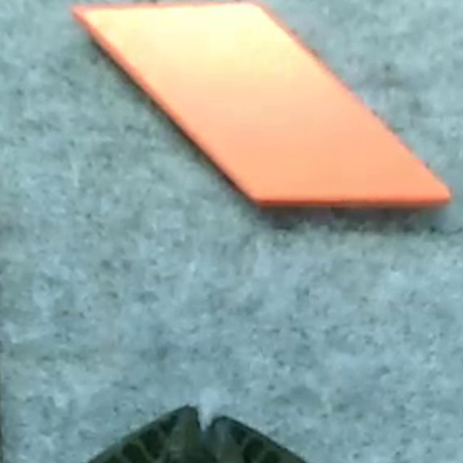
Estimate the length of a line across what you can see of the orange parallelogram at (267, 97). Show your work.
True size: about 2.6 cm
Edge pixels: (209, 158), (312, 52)
Size in the image = sqrt((312 - 209)^2 + (158 - 52)^2) = 148 px
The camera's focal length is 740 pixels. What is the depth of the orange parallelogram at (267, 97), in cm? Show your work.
Distance from the camera = focal length * true size / size in the image = 740 * 2.6 / 148 = 13.0 cm
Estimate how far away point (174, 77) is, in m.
0.132
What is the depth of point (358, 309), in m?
0.139
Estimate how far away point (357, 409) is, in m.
0.139
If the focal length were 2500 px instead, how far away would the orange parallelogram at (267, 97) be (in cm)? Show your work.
Distance from the camera = focal length * true size / size in the image = 2500 * 2.6 / 148 = 43.9 cm
